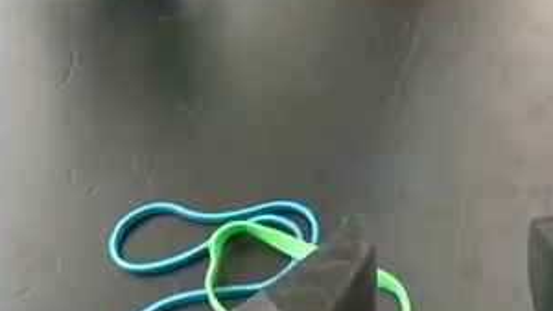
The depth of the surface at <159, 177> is 0.241m.
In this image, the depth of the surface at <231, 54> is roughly 0.277m.
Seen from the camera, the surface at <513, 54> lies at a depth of 0.240m.
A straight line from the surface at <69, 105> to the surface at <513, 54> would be 0.192m long.
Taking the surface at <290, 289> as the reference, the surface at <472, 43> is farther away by 0.172m.
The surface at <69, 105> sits 0.278m from the camera.
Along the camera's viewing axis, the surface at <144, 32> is 0.299m out.
